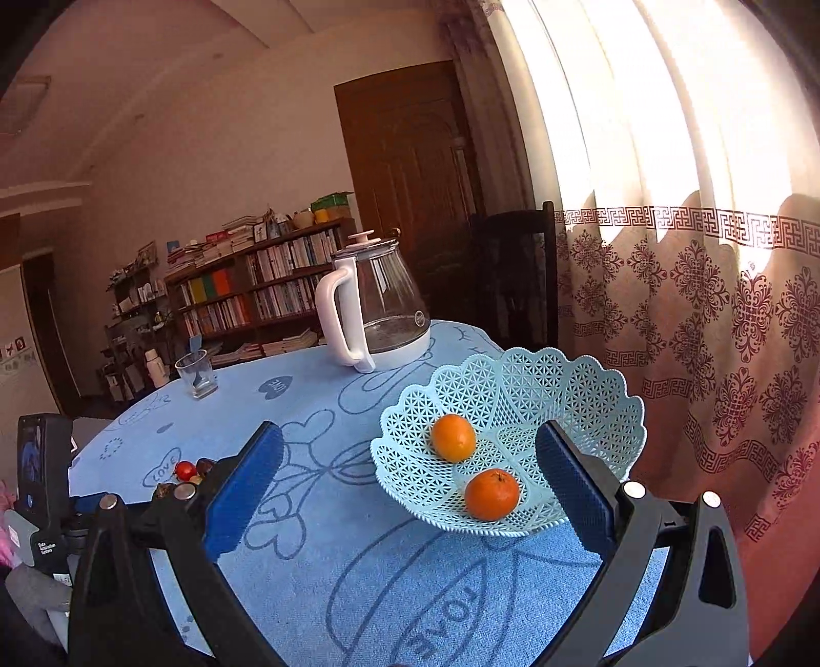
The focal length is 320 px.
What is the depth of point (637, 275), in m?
0.65
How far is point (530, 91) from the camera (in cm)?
89.5
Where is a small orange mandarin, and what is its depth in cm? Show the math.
Pixel: (454, 436)
Edges: (434, 450), (471, 426)
Span in pixels = sqrt((471 - 434)^2 + (450 - 426)^2) = 44 px
Real span: about 3.7 cm
Distance = focal length * real span / span in pixels = 320 * 3.7 / 44 = 26.9 cm
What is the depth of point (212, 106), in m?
1.69
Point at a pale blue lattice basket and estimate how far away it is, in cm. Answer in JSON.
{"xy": [508, 394], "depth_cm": 30.9}
